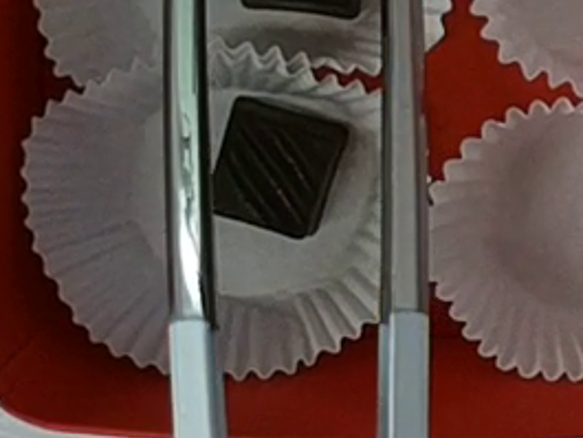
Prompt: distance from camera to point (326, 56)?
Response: about 15.7 cm

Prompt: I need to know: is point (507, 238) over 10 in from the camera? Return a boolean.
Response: false

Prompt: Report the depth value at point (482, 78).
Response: about 16.6 cm

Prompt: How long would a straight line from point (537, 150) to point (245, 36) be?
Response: about 6.9 cm

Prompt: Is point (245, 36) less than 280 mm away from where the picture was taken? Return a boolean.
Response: true

